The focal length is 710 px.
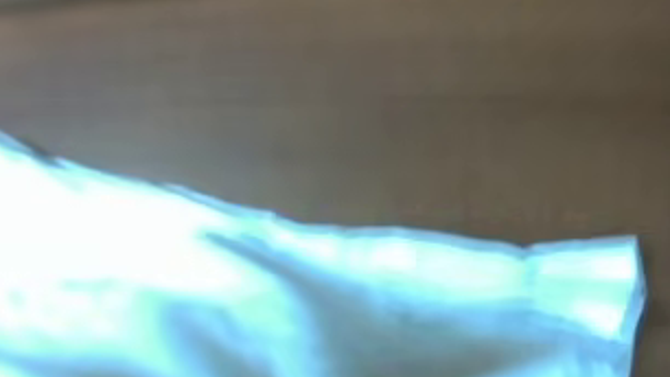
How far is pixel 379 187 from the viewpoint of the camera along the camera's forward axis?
0.439 metres

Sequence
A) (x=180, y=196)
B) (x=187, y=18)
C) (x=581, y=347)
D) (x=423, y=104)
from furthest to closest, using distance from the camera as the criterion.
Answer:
(x=187, y=18) → (x=180, y=196) → (x=423, y=104) → (x=581, y=347)

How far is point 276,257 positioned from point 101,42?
23.0 cm

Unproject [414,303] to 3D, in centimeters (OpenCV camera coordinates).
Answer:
(4.6, 6.6, 40.3)

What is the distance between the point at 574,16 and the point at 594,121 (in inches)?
2.76

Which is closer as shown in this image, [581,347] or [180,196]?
[581,347]

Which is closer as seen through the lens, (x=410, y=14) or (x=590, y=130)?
(x=590, y=130)

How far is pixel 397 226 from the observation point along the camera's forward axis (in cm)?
42.7

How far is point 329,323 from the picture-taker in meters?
0.391

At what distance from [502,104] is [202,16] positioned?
0.752ft

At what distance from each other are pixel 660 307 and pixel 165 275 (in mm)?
291

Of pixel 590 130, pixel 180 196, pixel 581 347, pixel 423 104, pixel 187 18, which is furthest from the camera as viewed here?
pixel 187 18

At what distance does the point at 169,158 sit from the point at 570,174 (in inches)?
10.44

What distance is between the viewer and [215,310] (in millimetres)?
417

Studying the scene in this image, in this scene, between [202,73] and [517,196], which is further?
[202,73]

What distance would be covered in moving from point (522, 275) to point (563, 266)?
0.023m

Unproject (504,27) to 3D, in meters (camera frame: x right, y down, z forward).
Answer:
(0.106, -0.100, 0.446)

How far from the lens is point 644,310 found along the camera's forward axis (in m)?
0.367

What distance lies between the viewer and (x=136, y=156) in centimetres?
50.6

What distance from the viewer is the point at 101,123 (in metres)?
0.525

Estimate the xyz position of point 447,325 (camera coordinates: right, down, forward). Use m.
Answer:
(0.062, 0.076, 0.384)

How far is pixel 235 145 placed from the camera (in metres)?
0.483

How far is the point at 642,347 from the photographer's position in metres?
0.361
